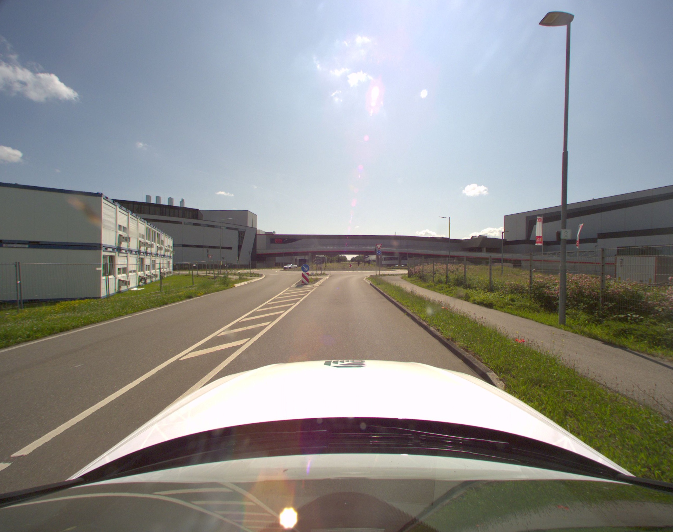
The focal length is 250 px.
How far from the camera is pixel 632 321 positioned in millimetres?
5657

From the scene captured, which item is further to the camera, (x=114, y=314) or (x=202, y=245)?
(x=202, y=245)

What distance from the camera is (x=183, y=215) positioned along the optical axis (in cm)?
7246

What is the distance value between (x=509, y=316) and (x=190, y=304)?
11.2 meters

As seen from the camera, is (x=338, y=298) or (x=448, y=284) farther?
(x=448, y=284)

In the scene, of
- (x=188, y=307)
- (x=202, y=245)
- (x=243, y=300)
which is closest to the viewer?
(x=188, y=307)

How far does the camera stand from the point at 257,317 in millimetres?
7332

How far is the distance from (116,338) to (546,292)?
12.1 m

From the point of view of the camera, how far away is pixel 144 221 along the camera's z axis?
71.6 feet

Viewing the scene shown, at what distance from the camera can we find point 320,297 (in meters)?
11.5

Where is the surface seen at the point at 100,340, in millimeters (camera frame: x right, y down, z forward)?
(-5043, 1572, 5277)

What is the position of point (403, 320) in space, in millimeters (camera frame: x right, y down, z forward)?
(1673, 1483, 6765)

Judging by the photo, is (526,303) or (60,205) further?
(60,205)

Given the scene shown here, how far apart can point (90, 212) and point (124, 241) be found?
331 centimetres

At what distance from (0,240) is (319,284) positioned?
1610 centimetres

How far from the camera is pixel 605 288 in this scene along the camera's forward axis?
260 inches

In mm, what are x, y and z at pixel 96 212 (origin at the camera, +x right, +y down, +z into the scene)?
(-12907, -2695, 13283)

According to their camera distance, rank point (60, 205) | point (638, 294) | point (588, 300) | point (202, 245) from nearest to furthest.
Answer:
point (638, 294), point (588, 300), point (60, 205), point (202, 245)

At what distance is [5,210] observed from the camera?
38.9ft

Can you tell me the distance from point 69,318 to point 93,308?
1.55 metres

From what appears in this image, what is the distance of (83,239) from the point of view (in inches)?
515

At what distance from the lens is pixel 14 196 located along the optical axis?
11960 mm

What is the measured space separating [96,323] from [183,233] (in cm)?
7227
